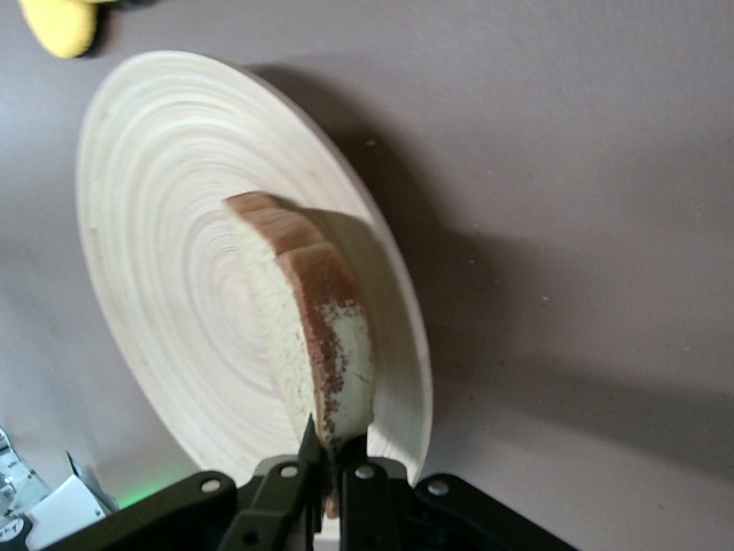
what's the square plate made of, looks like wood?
Looks like wood, but the plate is round.

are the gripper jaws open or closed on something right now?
They're closed on the end of a slice of bread.

Give me the direct distance from the bread at (315, 333) to the plate at (173, 207).
20.7 centimetres.

Work out which of the spot at pixel (672, 30) and the spot at pixel (399, 78) is closer to the camera.
The spot at pixel (672, 30).

Tell me how far into the scene the spot at pixel (134, 390) sits, measured from the camera.
49.1 centimetres.

Which one's nearer, the bread at (315, 333) or the plate at (173, 207)?
The bread.

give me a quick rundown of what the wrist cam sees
A black gripper is holding a slice of bread with a brown crust over a round, pale wooden-looking plate on a grey-brown surface. Part of a yellow object shows at the top left, and a white and silver object is at the lower left with a green glow near it. There are a few small crumbs on the surface to the right.

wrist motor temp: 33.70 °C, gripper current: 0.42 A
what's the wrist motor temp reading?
33.70 °C

